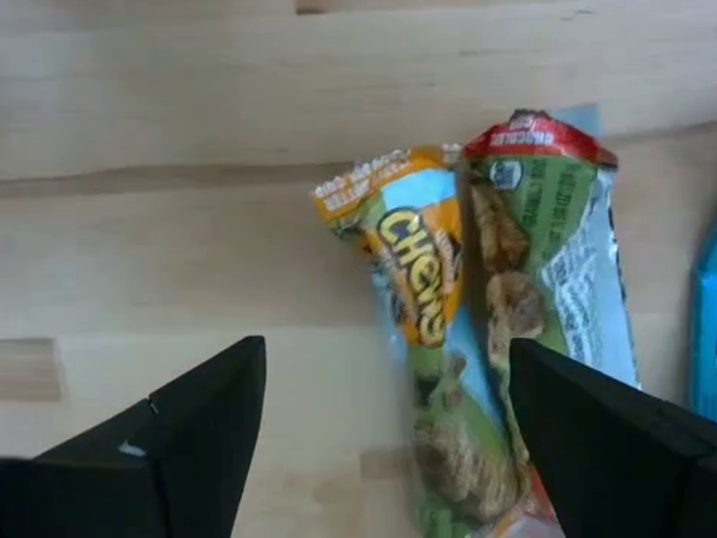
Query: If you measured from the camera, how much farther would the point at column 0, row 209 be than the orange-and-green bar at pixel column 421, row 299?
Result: 21 millimetres
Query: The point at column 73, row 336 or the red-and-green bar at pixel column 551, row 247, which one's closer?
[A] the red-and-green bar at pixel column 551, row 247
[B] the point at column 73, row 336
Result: A
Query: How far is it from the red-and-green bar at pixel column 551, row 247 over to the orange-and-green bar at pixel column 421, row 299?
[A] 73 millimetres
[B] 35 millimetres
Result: B
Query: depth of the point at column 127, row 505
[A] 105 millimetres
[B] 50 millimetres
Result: B
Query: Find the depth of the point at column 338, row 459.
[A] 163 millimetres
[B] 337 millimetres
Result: A
